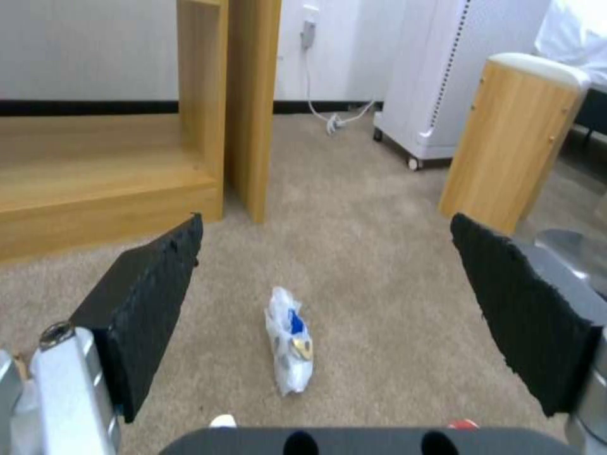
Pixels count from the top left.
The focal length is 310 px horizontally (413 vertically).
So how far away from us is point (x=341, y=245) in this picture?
approx. 90.6 cm

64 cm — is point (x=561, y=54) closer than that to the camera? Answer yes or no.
no

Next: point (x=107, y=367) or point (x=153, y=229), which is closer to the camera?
point (x=107, y=367)

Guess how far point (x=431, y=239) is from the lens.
approx. 104.3 cm

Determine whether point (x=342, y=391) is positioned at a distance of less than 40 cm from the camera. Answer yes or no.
no

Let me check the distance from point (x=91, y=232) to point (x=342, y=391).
approx. 59.5 cm

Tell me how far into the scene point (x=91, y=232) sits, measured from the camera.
approx. 67.0 cm

